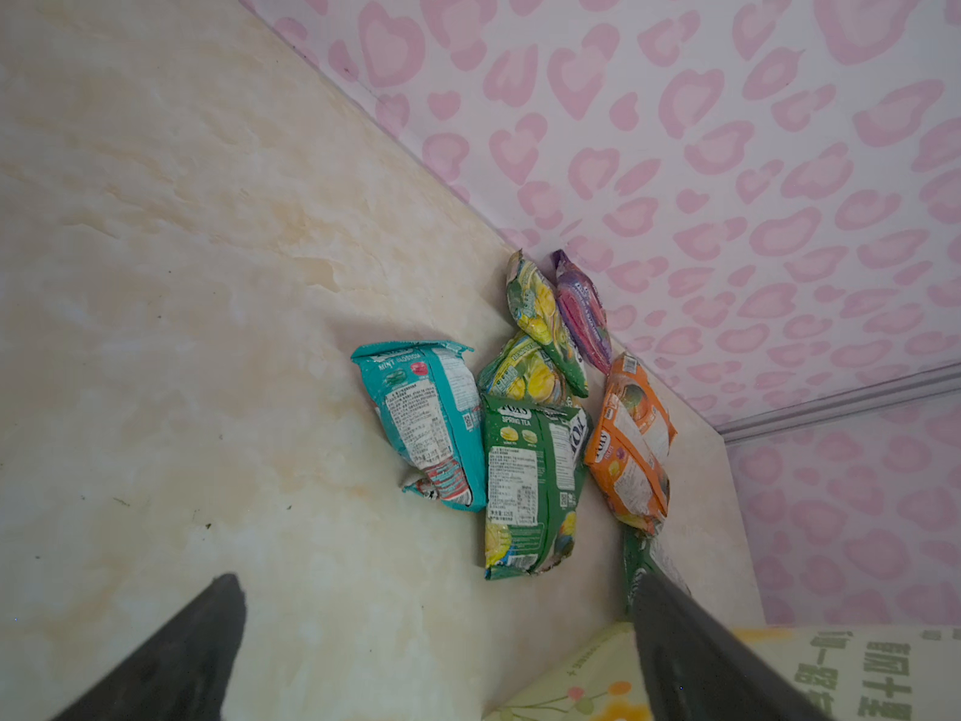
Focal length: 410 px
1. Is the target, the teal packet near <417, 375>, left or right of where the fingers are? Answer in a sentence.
Horizontally, the teal packet near <417, 375> is offset from the gripper to the left.
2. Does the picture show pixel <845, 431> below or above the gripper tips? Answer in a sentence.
In the picture, pixel <845, 431> is above the gripper tips.
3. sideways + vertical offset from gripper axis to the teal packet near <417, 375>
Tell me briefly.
The gripper should go 1.7 cm left and 6.5 cm down.
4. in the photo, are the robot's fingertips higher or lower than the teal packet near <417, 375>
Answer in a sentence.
The robot's fingertips are lower in the photo.
